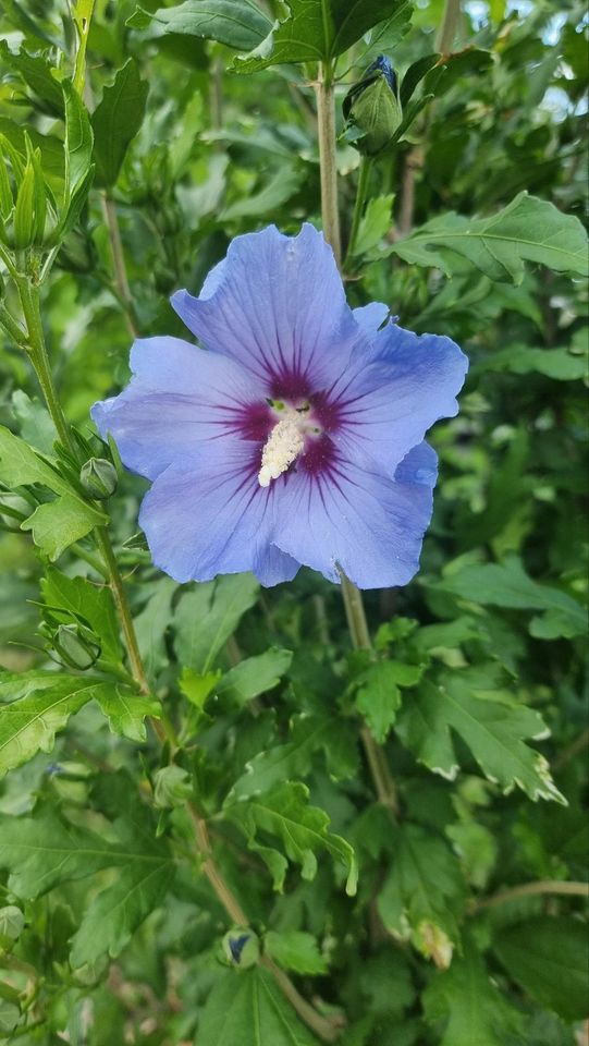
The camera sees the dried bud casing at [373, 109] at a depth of 32.0 centimetres.
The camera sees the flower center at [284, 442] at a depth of 33.2 centimetres.
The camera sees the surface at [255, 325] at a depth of 31.9 centimetres.
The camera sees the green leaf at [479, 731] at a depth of 38.1 centimetres.
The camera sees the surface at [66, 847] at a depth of 36.8 centimetres.
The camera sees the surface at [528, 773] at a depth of 37.2 centimetres.
